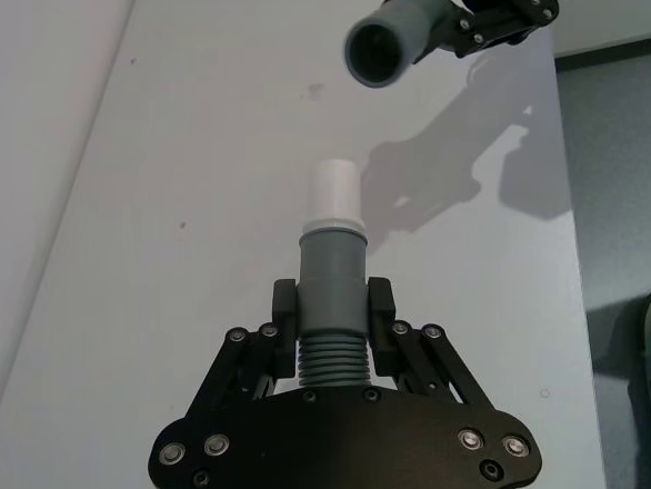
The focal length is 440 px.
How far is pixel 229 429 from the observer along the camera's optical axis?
0.103m

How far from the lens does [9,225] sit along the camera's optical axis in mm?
376

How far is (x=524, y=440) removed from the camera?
103 millimetres

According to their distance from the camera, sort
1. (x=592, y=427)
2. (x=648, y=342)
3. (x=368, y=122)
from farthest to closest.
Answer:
(x=648, y=342)
(x=368, y=122)
(x=592, y=427)

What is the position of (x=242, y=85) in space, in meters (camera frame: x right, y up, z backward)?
(-0.080, 0.155, -0.421)

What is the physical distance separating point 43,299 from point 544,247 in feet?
1.340

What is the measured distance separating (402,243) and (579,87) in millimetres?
1118

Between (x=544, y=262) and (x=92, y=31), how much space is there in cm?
49.3

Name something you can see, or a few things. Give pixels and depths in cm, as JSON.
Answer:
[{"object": "dark floor strip", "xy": [628, 199], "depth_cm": 101.4}]

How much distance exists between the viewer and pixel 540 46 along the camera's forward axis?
349 mm

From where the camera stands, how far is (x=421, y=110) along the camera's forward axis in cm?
35.3

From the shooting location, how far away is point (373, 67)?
0.188 m

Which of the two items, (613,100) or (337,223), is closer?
(337,223)

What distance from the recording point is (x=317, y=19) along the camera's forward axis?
42.3cm

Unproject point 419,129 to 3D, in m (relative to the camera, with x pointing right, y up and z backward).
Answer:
(0.074, 0.091, -0.346)

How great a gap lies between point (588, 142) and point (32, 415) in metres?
1.223

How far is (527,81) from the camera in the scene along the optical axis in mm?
339

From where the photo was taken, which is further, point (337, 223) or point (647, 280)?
point (647, 280)
